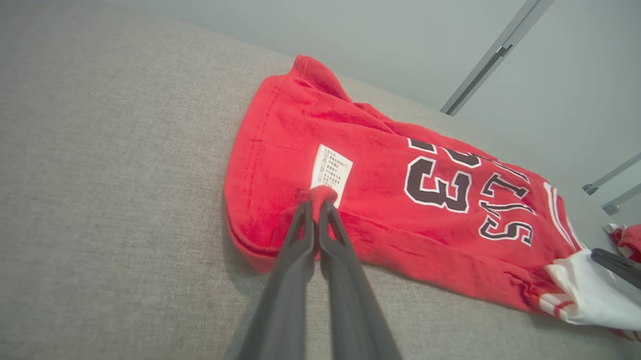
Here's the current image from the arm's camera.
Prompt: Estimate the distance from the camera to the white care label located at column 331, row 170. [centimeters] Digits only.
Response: 14.1

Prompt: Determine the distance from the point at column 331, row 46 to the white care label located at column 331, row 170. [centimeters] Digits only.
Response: 55.6

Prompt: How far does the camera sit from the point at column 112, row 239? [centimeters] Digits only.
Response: 11.6

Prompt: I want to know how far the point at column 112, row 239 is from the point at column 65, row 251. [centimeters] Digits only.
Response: 1.8

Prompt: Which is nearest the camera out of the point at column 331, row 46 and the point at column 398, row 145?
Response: point at column 398, row 145

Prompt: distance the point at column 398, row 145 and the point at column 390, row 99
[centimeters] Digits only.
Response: 18.4

